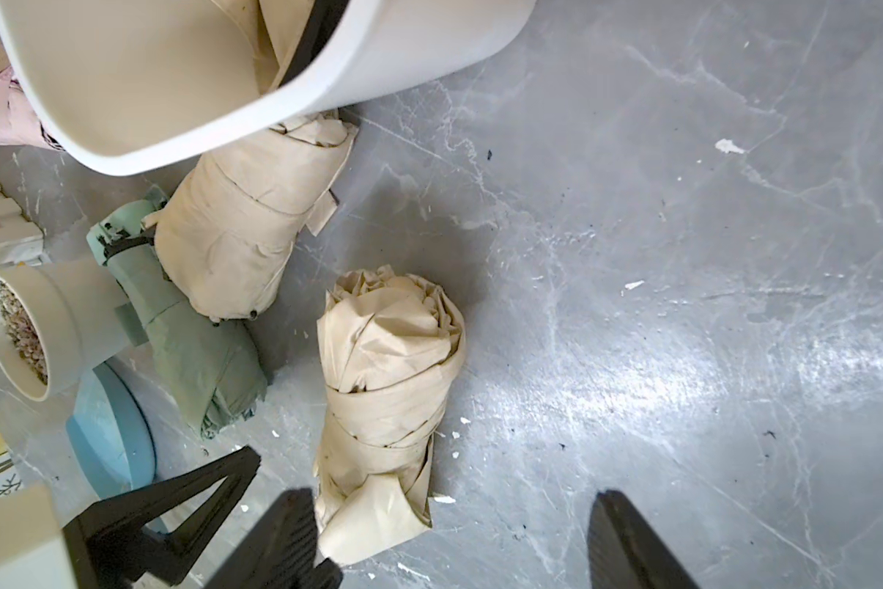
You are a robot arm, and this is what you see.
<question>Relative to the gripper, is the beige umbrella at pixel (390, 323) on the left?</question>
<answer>Yes</answer>
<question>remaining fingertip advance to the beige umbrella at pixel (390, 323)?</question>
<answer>About 4.7in</answer>
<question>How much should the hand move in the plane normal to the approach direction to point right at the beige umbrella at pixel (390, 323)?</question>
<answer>1.0in left, 1.7in down</answer>
